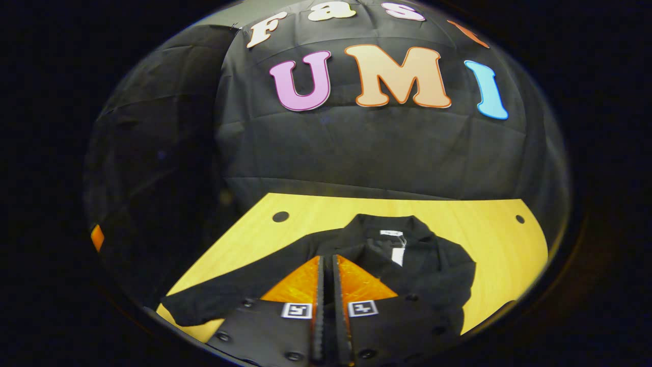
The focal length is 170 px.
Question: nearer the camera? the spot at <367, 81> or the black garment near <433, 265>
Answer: black garment near <433, 265>

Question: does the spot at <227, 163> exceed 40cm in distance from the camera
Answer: Yes.

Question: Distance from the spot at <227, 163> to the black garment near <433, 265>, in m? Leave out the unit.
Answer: 1.090

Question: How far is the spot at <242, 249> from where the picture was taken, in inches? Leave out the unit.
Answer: 14.9

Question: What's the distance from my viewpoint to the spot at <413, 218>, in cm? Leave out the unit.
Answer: 39.1

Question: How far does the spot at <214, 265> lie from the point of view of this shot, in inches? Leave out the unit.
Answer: 12.4

